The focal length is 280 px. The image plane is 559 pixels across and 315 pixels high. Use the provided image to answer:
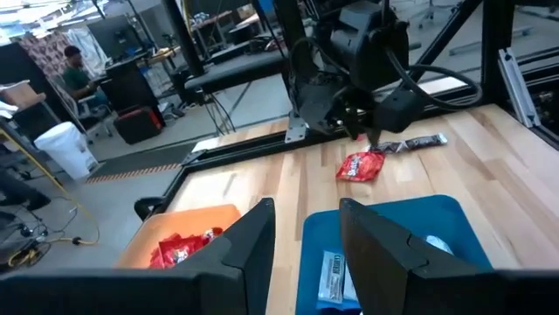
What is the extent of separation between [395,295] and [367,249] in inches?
0.62

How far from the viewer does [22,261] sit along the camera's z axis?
92.86 inches

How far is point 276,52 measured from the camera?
3.196 ft

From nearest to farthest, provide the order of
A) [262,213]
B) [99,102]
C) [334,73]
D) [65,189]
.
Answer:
1. [262,213]
2. [334,73]
3. [65,189]
4. [99,102]

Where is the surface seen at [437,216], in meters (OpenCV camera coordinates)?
(0.192, 0.070, 0.348)

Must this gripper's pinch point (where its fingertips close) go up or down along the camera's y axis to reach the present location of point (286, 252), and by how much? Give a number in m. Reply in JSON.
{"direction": "down", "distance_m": 0.121}

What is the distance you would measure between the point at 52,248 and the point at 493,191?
123.83 inches

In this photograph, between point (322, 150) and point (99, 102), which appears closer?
point (322, 150)

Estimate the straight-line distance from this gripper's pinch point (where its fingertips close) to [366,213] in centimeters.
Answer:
2.6

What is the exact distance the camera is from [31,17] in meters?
4.258

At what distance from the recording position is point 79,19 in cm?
442.0

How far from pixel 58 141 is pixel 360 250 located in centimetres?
419.2

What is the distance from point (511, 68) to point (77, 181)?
4333 millimetres

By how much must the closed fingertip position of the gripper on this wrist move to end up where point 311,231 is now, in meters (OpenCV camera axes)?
(0.029, 0.076, 0.269)

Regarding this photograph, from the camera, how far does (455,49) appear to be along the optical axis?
3.071 metres

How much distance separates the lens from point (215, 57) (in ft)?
3.849

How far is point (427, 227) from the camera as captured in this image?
1.174ft

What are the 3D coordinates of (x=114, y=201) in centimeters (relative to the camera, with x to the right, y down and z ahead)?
(-165.5, 41.0, 278.3)

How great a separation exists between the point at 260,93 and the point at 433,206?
390.5 centimetres

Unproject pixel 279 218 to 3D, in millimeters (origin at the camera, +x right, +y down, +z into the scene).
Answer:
(-4, 102, 498)

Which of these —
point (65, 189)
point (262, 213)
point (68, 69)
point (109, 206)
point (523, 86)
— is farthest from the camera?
point (68, 69)

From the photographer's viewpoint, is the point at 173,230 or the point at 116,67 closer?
the point at 173,230

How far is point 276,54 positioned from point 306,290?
81.7cm

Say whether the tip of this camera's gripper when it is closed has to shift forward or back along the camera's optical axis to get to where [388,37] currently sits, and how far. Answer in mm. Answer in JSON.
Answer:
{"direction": "forward", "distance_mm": 157}

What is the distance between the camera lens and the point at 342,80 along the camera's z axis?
34.8 cm

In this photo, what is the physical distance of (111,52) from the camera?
4.113 meters
